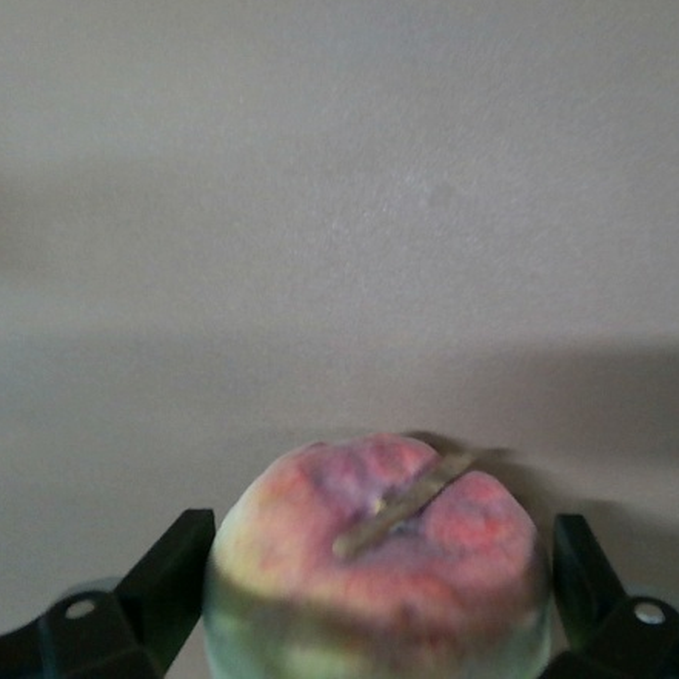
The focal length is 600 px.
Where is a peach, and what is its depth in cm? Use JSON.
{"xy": [444, 601], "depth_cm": 12.0}
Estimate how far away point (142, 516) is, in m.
0.205
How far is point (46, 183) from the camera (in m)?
0.212
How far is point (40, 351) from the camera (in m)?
0.215
